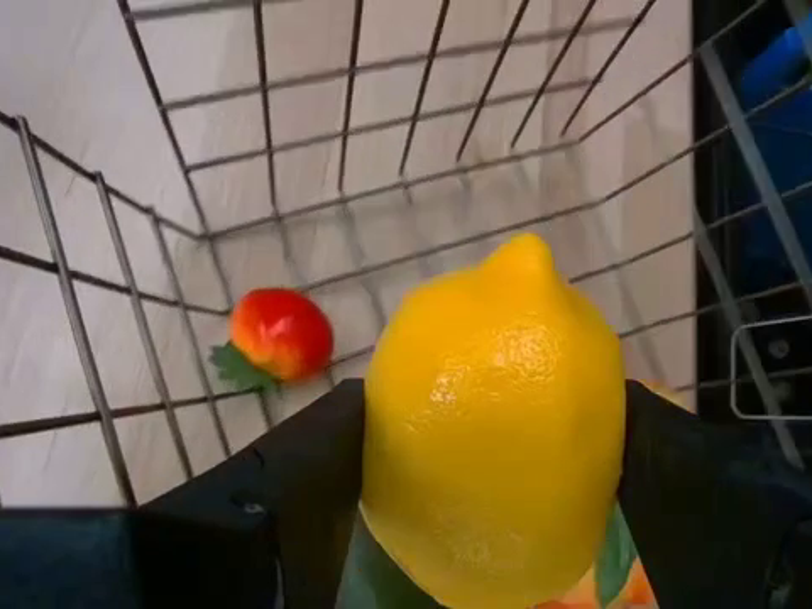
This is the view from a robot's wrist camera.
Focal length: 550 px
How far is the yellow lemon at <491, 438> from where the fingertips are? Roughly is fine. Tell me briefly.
That's about 1 inch.
